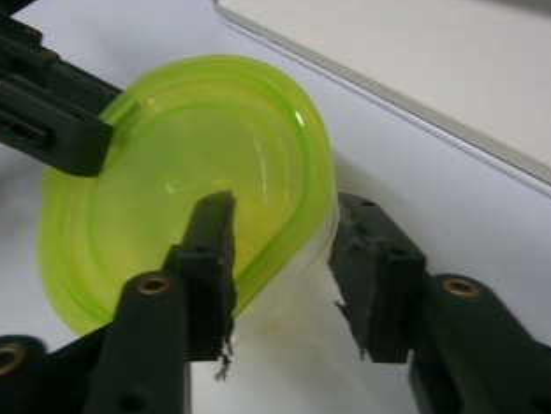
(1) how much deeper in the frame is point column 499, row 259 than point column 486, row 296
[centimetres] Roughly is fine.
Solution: 8 centimeters
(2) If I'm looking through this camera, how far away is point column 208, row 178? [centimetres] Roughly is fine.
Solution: 13 centimeters
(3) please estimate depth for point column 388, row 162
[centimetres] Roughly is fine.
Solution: 19 centimeters
